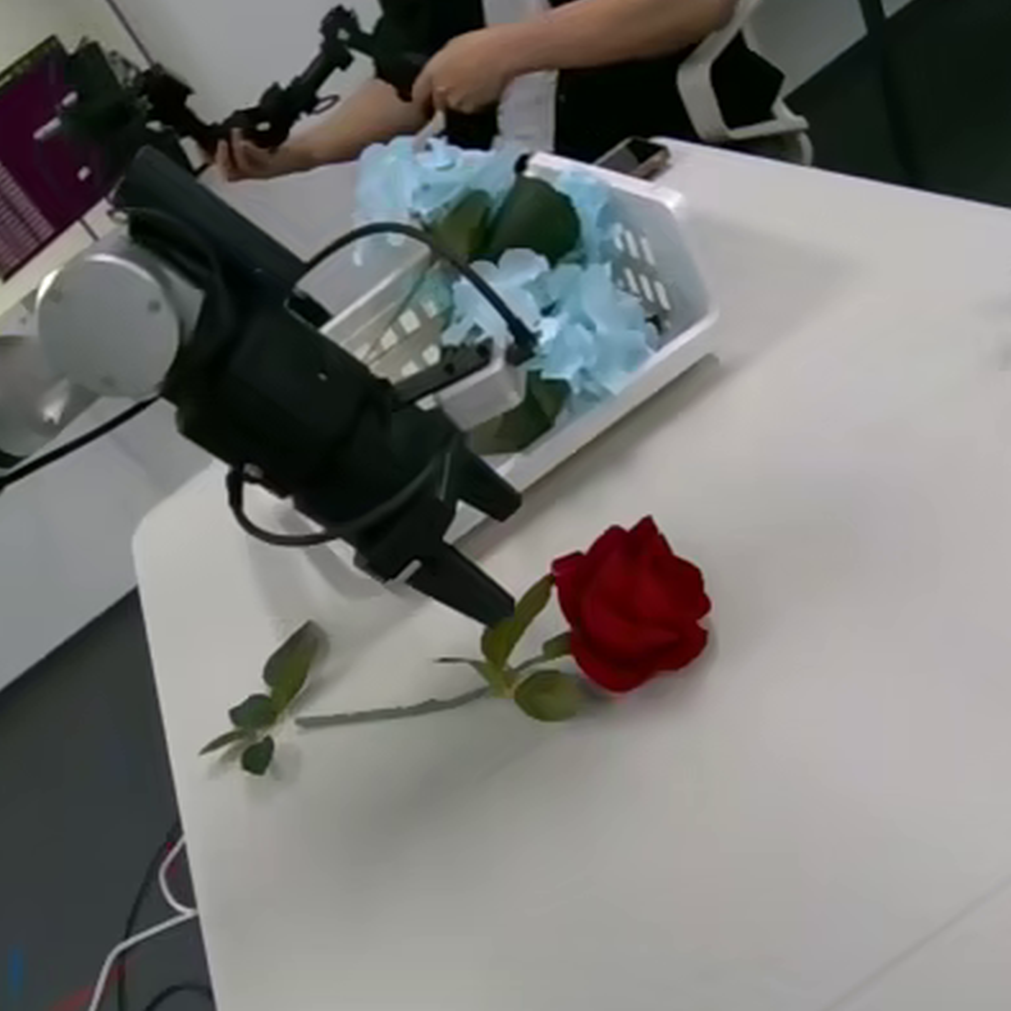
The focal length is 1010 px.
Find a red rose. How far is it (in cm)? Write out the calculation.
Pixel: (625, 607)
Opposite edges: (602, 536), (662, 671)
Span in the image = √((662 − 602)² + (671 − 536)²) = 148 px
True span ≈ 8.6 cm
Depth = focal length × true span ÷ span in the image = 1010 × 8.6 ÷ 148 = 58.7 cm
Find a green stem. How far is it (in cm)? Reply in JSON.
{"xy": [433, 705], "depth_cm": 67.0}
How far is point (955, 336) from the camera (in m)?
0.635
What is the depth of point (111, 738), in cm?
235.4
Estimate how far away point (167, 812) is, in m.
2.063
